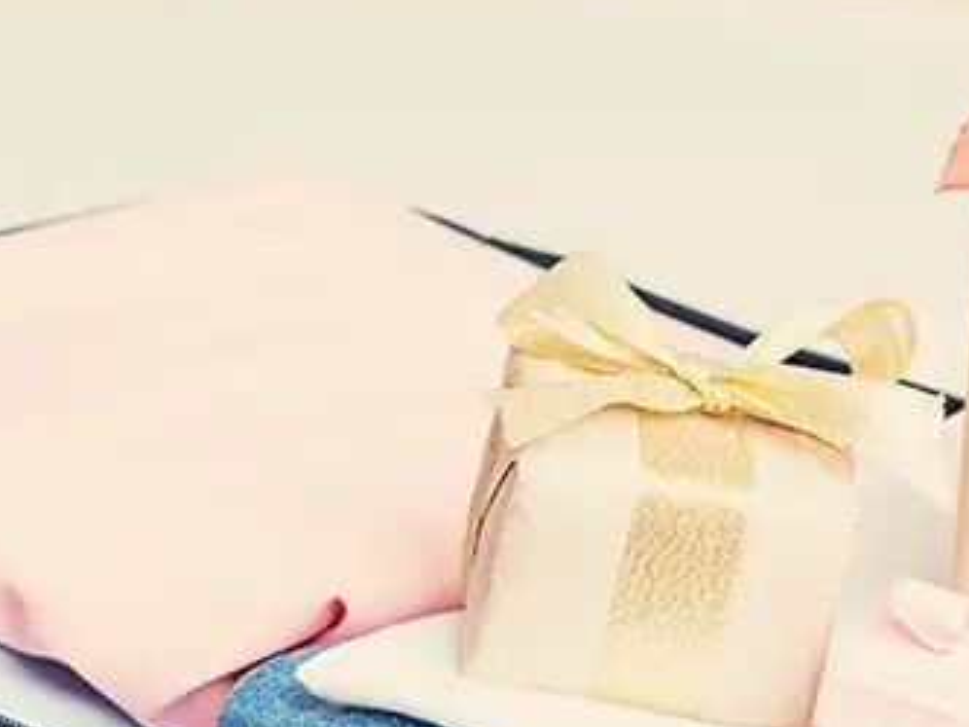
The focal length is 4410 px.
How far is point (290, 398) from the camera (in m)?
1.447
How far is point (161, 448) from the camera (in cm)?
139.5
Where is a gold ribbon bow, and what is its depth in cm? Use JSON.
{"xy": [710, 383], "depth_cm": 124.5}
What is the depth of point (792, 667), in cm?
121.9
